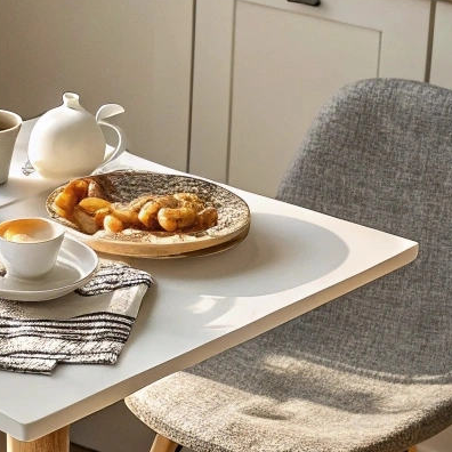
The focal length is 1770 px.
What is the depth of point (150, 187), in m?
2.127
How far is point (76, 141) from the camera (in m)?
2.262
